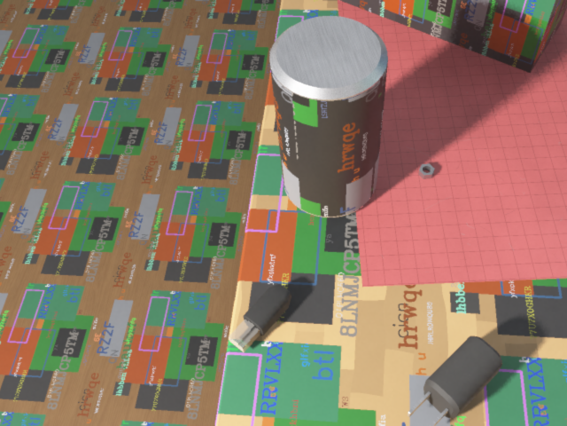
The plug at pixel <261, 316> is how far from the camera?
38.4cm

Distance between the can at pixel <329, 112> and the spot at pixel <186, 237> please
93.9cm

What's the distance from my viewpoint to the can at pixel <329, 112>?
34.6cm

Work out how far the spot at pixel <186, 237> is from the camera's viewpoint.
125.4cm

